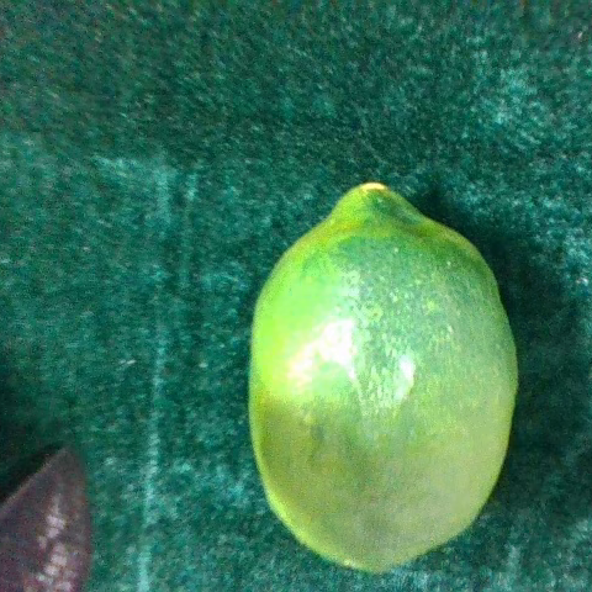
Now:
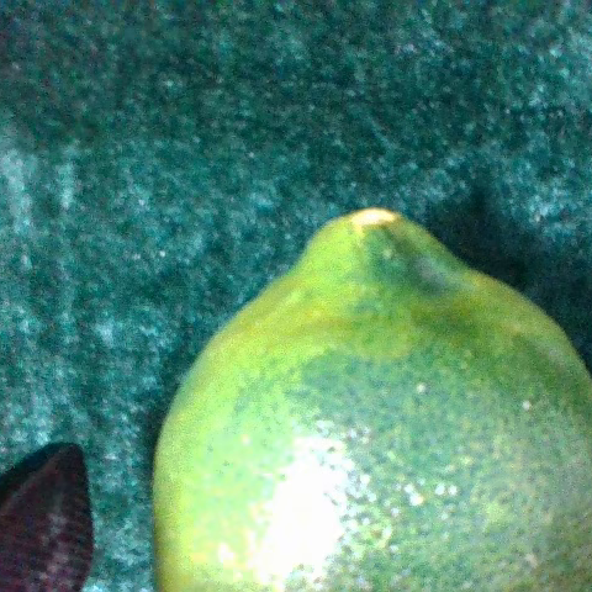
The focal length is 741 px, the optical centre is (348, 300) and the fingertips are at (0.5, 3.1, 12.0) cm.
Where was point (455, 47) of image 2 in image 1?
[418, 107]
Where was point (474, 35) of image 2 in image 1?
[428, 100]
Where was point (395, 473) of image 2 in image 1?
[384, 287]
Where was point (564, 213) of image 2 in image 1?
[485, 202]
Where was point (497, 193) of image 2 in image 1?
[445, 190]
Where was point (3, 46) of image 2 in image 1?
[162, 107]
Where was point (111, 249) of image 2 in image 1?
[214, 226]
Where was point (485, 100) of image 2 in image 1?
[435, 136]
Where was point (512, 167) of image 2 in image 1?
[453, 174]
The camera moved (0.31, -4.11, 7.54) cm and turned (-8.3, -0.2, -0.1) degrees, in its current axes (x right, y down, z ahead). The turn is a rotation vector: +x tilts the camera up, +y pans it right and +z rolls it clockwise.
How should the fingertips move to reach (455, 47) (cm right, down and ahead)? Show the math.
Same point in image 1: (418, 107)
Lens distortion: small
With the camera's turn undone = (418, 107) rotated by (8.3, 0.2, 0.1) degrees = (425, -13)
Parallax in y = -13 - 47 = -60 px
Pixels from centre = -13 - 300 = -313 px
Depth = (focal length * move down - pixels from centre * move ahead) / parallax = (741 * (-4.11) - (-313) * 7.54) / (-60) = (-3045.51 - (-2360.02)) / (-60) = -685.49 / (-60) = 11.4 cm
Right of the camera = (x - centre x) * depth / focal length = (455 - 348) * 11.4 / 741 = 1.6 cm
Down from the camera = (y - centre y) * depth / focal length = (47 - 300) * 11.4 / 741 = -3.9 cm
From the fingertips = (right, down, depth) - fingertips = (1.6, -3.9, 11.4) - (0.5, 3.1, 12.0) = (1.1, -7.0, -0.6) cm
Would closing now pinch that exact spot? no
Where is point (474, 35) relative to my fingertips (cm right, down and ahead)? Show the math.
Same point in image 1: (428, 100)
Lens distortion: small
With the camera's turn undone = (428, 100) rotated by (8.3, 0.2, 0.1) degrees = (435, -21)
Parallax in y = -21 - 35 = -56 px
Pixels from centre = -21 - 300 = -321 px
Depth = (focal length * move down - pixels from centre * move ahead) / parallax = (741 * (-4.11) - (-321) * 7.54) / (-56) = (-3045.51 - (-2420.34)) / (-56) = -625.17 / (-56) = 11.2 cm
Right of the camera = (x - centre x) * depth / focal length = (474 - 348) * 11.2 / 741 = 1.9 cm
Down from the camera = (y - centre y) * depth / focal length = (35 - 300) * 11.2 / 741 = -4.0 cm
From the fingertips = (right, down, depth) - fingertips = (1.9, -4.0, 11.2) - (0.5, 3.1, 12.0) = (1.4, -7.1, -0.8) cm
Would closing now pinch that exact spot? no
